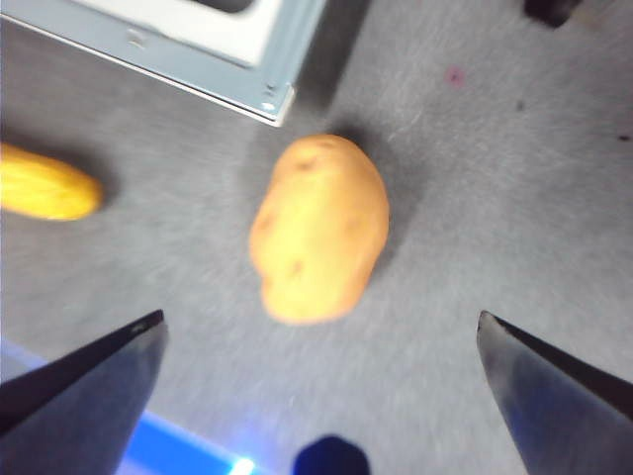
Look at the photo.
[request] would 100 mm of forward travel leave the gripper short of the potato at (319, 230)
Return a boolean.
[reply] False
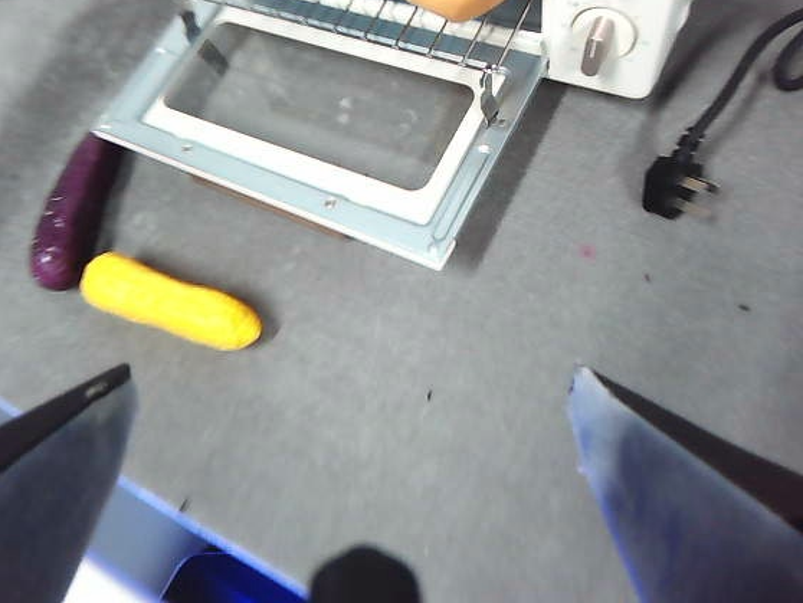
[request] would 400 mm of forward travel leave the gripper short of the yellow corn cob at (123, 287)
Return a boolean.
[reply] False
